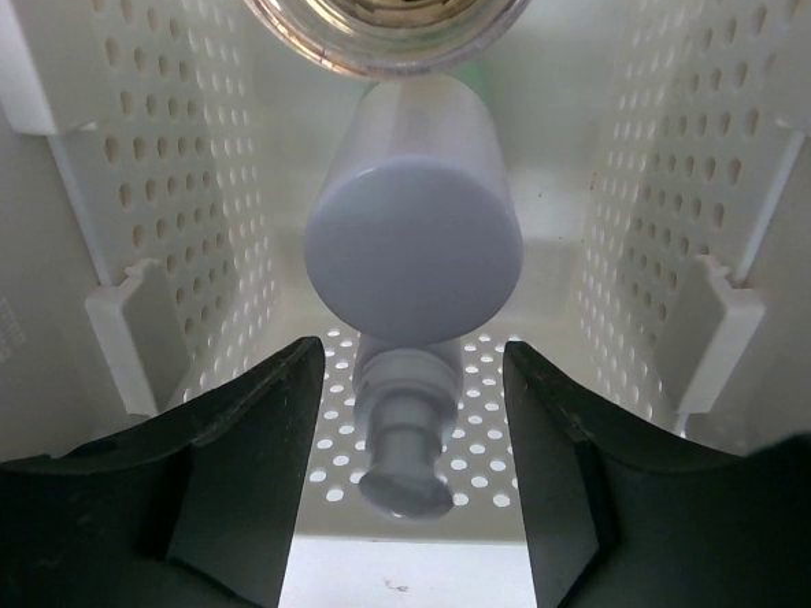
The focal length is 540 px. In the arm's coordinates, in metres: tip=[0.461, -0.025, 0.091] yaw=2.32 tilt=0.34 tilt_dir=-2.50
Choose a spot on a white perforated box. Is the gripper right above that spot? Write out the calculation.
White perforated box: pixel (151, 223)
Spot straight below the gripper: (413, 348)
Offset right in the picture ~ -0.052 m
Offset up in the picture ~ 0.047 m
Picture right, in the arm's axes = (cos(yaw), sin(yaw)) = (cos(2.32), sin(2.32)) = (-0.681, 0.732)
Picture up, in the arm's axes = (-sin(yaw), cos(yaw)) = (-0.732, -0.681)
Move = offset right * picture right + offset up * picture up = -0.052 * (-0.681, 0.732) + 0.047 * (-0.732, -0.681) = (0.001, -0.070) m
New position = tip + move = (0.461, -0.025) + (0.001, -0.070) = (0.462, -0.095) m
Length of the move = sqrt(0.001**2 + (-0.070)**2) = 0.070 m
Lined up (within 0.02 m)? 0.070 >= 0.02, so no
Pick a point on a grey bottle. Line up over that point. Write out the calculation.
Grey bottle: pixel (410, 251)
Spot straight below the gripper: (413, 348)
Offset right in the picture ~ 0.001 m
Offset up in the picture ~ 0.061 m
Picture right, in the arm's axes = (cos(yaw), sin(yaw)) = (cos(2.32), sin(2.32)) = (-0.681, 0.732)
Picture up, in the arm's axes = (-sin(yaw), cos(yaw)) = (-0.732, -0.681)
Move = offset right * picture right + offset up * picture up = 0.001 * (-0.681, 0.732) + 0.061 * (-0.732, -0.681) = (-0.045, -0.041) m
New position = tip + move = (0.461, -0.025) + (-0.045, -0.041) = (0.416, -0.066) m
Length of the move = sqrt((-0.045)**2 + (-0.041)**2) = 0.061 m
Lined up to begin with (within 0.02 m)? 0.061 >= 0.02, so no
